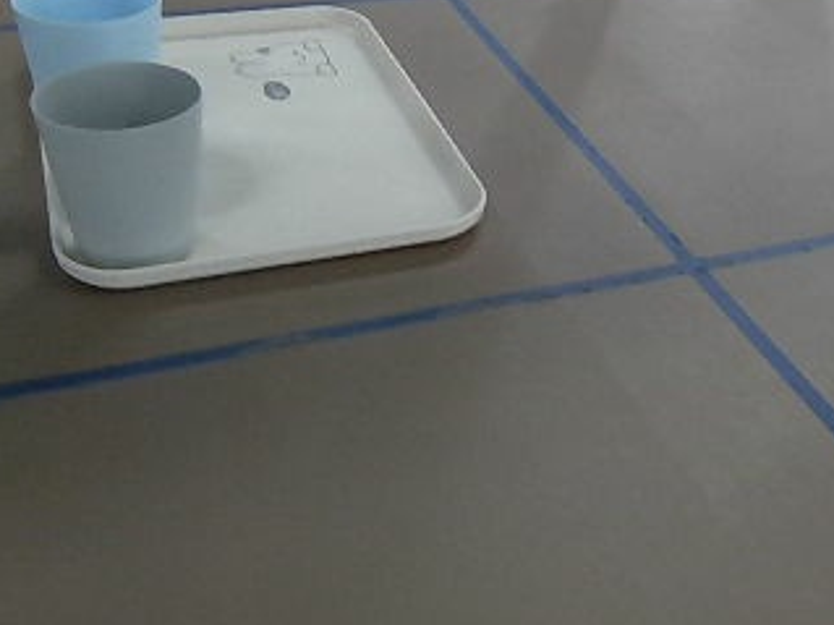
The object referred to as the cup near 152,108 is roughly 99 millimetres long.
A grasp on the cup near 152,108 requires a jaw opening of about 65 millimetres.
